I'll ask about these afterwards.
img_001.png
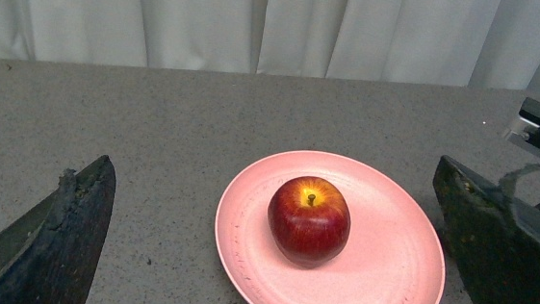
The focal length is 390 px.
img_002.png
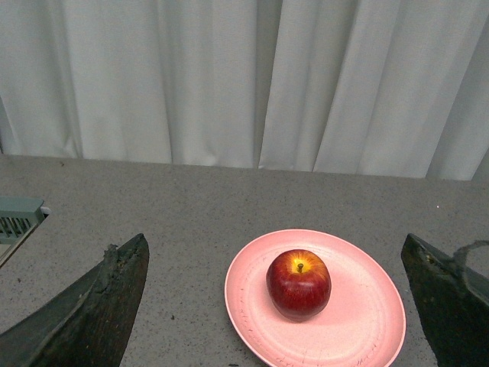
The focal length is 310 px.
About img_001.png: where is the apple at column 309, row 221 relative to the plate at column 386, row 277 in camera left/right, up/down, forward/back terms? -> 81 millimeters to the left, 65 millimeters up, 30 millimeters back.
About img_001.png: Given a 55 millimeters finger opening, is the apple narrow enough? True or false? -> False.
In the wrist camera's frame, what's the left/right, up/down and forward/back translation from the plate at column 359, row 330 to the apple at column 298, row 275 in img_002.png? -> 79 millimeters to the left, 74 millimeters up, 21 millimeters back.
